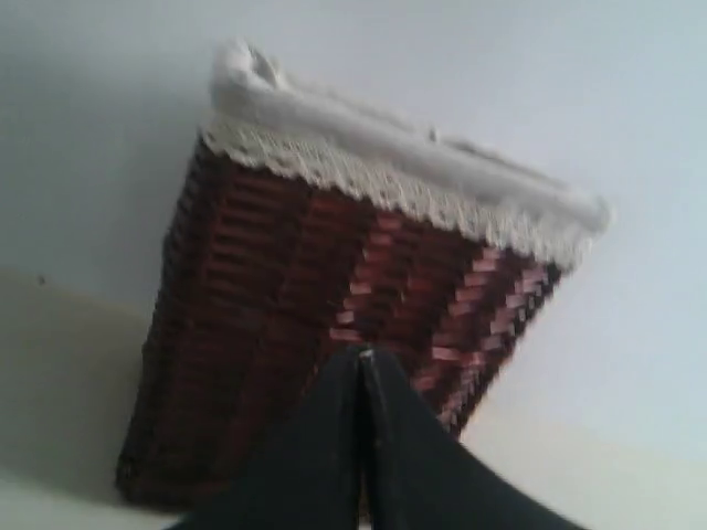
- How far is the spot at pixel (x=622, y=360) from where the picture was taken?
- It's about 77.5 cm away.
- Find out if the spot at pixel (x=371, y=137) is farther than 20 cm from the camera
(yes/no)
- Yes.
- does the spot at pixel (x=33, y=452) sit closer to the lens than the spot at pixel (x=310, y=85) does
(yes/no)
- Yes.
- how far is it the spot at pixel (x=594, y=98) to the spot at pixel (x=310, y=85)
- Looks like 33.2 cm.
